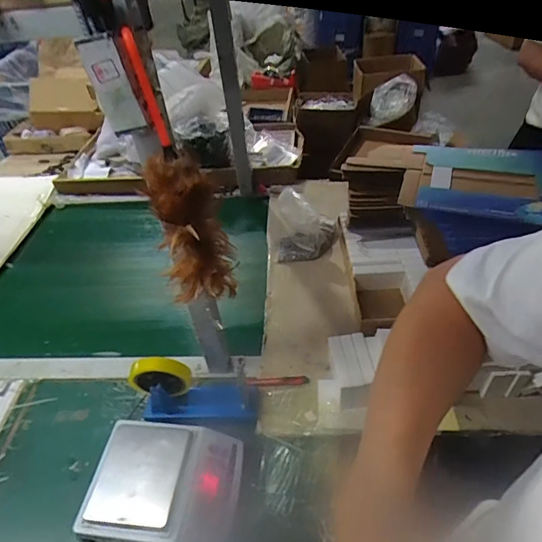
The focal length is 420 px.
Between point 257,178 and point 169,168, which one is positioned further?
point 257,178

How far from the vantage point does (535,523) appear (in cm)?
24.7

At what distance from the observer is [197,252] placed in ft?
1.852

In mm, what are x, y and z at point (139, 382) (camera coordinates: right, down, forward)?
(-227, 192, 730)

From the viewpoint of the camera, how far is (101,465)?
0.660 metres

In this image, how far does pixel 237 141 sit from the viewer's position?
126.1cm

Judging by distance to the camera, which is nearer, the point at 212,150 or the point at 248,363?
the point at 248,363

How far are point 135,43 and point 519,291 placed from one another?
1.371 ft

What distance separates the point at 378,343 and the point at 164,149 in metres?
0.500

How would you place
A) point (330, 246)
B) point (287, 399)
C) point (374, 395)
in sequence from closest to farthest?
point (374, 395), point (287, 399), point (330, 246)

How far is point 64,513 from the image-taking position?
68.5 centimetres

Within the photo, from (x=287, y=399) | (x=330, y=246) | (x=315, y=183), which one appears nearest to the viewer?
(x=287, y=399)

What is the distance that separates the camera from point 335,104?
8.064ft

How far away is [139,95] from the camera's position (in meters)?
0.457

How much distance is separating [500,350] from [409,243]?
691mm

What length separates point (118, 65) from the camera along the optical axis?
0.431 meters

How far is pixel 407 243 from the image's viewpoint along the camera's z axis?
3.308 feet

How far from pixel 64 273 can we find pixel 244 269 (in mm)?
544

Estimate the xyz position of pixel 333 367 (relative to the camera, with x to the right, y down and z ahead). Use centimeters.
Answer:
(11.9, 18.5, 81.3)

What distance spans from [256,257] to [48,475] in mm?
639

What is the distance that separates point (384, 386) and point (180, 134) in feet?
3.942

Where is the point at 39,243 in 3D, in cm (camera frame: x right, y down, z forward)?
(-70.8, -8.5, 129.8)

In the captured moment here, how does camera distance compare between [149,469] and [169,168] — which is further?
[149,469]
